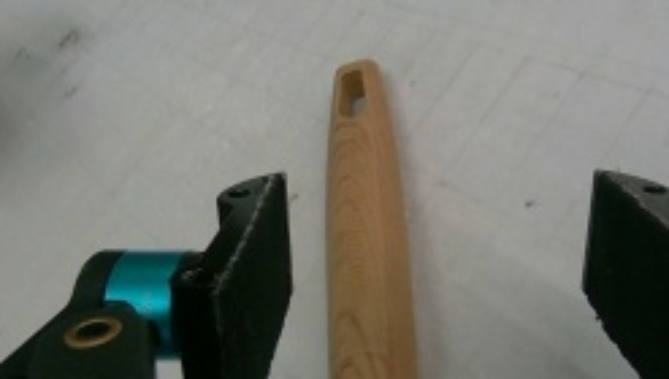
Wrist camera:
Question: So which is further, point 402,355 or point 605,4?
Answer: point 605,4

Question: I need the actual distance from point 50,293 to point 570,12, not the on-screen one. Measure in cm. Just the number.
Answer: 22.5

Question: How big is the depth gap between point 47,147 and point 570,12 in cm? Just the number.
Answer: 13.6

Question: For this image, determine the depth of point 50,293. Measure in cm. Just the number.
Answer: 25.0

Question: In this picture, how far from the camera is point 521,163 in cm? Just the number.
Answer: 16.1

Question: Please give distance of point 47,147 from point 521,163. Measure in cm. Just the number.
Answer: 25.1

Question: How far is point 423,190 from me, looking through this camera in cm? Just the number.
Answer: 17.5

